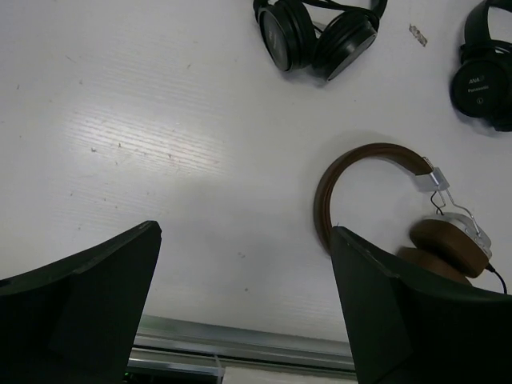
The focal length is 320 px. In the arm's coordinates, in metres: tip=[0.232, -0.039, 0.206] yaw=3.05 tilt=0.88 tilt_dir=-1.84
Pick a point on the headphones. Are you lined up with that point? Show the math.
Headphones: pixel (294, 47)
Spot straight below the gripper: (214, 206)
Offset right in the picture ~ 0.069 m
Offset up in the picture ~ 0.152 m
Picture right, in the arm's axes = (cos(yaw), sin(yaw)) = (cos(3.05), sin(3.05)) = (-0.996, 0.091)
Picture up, in the arm's axes = (-sin(yaw), cos(yaw)) = (-0.091, -0.996)
Move = offset right * picture right + offset up * picture up = 0.069 * (-0.996, 0.091) + 0.152 * (-0.091, -0.996) = (-0.083, -0.145) m
Goal = tip + move = (0.232, -0.039) + (-0.083, -0.145) = (0.149, -0.184) m
Distance to move = sqrt((-0.083)**2 + (-0.145)**2) = 0.167 m
Lined up (within 0.02 m)? 0.167 >= 0.02, so no
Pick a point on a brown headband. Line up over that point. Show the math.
Brown headband: pixel (394, 152)
Spot straight below the gripper: (214, 206)
Offset right in the picture ~ 0.197 m
Offset up in the picture ~ 0.061 m
Picture right, in the arm's axes = (cos(yaw), sin(yaw)) = (cos(3.05), sin(3.05)) = (-0.996, 0.091)
Picture up, in the arm's axes = (-sin(yaw), cos(yaw)) = (-0.091, -0.996)
Move = offset right * picture right + offset up * picture up = 0.197 * (-0.996, 0.091) + 0.061 * (-0.091, -0.996) = (-0.202, -0.043) m
Goal = tip + move = (0.232, -0.039) + (-0.202, -0.043) = (0.030, -0.082) m
Distance to move = sqrt((-0.202)**2 + (-0.043)**2) = 0.207 m
Lined up before moving (within 0.02 m)? 0.207 >= 0.02, so no
